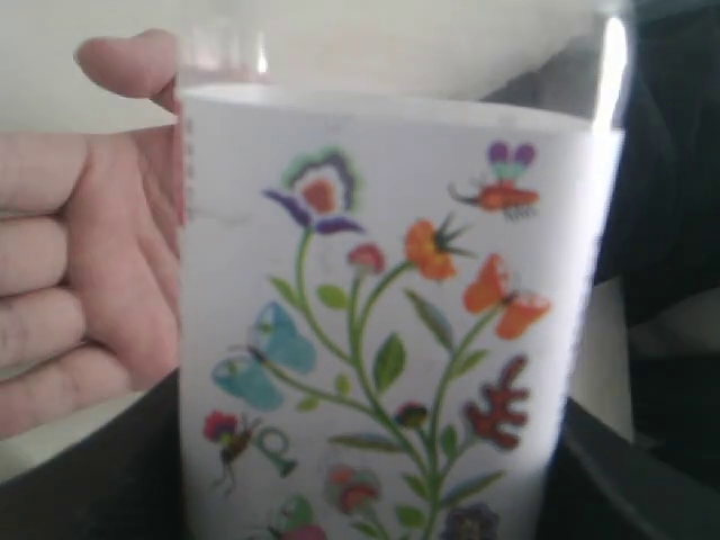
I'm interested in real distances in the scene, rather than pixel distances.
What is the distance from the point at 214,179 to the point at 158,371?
4.97 inches

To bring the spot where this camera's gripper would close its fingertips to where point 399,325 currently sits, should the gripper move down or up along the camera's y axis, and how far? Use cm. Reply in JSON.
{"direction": "up", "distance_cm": 2.2}

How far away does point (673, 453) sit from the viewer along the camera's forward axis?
66.4 cm

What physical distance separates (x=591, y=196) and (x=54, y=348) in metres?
0.148

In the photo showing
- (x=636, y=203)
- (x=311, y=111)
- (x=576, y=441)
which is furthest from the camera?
(x=636, y=203)

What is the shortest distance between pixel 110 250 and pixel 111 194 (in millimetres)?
16

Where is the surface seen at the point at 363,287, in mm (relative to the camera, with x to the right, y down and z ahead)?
(1, 5, 66)

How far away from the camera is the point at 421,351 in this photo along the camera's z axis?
6.8 centimetres

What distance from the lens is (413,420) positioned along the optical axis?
71mm

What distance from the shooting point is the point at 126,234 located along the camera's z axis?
0.165 meters

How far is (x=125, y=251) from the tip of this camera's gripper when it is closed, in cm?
8.9

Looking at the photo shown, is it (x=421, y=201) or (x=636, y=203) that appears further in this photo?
(x=636, y=203)

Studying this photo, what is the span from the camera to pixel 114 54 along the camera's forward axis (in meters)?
0.157

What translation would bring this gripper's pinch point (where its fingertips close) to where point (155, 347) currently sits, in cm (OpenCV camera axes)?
(-6.4, 0.0, 5.2)

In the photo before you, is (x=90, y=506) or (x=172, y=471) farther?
(x=172, y=471)

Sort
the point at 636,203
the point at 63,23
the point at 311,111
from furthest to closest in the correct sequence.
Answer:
the point at 636,203, the point at 63,23, the point at 311,111

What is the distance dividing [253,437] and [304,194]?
0.034 metres

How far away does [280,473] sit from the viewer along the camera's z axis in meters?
0.074

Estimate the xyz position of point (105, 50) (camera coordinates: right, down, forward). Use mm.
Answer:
(-71, -55, 157)

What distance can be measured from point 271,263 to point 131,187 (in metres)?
0.119

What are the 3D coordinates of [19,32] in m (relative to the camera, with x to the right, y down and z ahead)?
(-0.127, -0.080, 0.210)

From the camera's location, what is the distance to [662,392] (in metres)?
0.614

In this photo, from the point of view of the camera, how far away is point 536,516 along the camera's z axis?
84 mm

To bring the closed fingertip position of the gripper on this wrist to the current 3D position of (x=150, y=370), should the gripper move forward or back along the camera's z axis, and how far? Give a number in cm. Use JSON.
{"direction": "forward", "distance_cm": 5.3}

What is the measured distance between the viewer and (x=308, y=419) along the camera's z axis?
0.071 m

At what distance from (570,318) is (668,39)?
0.403 m

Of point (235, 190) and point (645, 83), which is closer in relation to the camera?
point (235, 190)
